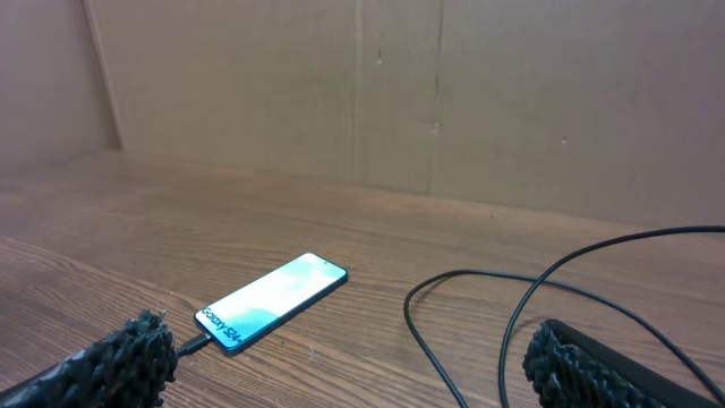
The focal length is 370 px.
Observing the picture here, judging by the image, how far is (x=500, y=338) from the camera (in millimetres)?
340

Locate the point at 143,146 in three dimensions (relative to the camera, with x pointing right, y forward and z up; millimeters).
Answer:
(-552, 932, 141)

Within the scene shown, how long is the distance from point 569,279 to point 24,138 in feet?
3.654

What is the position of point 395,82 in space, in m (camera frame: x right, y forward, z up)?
(0.060, 0.605, 0.197)

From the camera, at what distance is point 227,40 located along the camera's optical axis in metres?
0.714

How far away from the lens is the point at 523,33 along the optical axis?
0.506 meters

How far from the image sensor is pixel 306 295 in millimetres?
393

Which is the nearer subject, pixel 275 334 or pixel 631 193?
pixel 275 334

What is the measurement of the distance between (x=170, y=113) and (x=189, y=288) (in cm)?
57.8

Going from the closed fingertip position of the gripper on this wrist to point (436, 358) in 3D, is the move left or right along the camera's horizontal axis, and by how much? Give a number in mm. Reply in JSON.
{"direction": "right", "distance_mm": 68}

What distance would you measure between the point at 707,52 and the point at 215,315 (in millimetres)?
636

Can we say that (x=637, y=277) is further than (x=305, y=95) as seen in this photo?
No

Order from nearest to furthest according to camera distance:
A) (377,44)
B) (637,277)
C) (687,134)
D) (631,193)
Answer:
(637,277) < (687,134) < (631,193) < (377,44)

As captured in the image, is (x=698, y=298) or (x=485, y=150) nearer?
(x=698, y=298)

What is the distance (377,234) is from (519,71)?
1.013 feet

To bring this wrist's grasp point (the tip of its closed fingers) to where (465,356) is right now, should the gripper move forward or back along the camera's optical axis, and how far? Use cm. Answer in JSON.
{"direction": "forward", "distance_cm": 22.9}

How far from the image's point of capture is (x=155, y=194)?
2.263 feet

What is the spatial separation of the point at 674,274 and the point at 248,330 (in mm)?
478

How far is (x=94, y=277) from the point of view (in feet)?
1.474

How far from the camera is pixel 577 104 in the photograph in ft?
1.672

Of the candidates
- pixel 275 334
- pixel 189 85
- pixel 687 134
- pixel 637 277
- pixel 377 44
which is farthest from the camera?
pixel 189 85

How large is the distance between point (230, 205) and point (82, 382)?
1.961ft

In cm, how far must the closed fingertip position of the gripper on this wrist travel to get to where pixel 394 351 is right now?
25.7

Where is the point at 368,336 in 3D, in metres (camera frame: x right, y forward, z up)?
(0.008, 0.348, -0.127)

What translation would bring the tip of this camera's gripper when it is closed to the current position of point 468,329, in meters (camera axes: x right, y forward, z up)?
(0.105, 0.257, -0.087)

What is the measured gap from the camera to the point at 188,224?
570 millimetres

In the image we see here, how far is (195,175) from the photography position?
786 mm
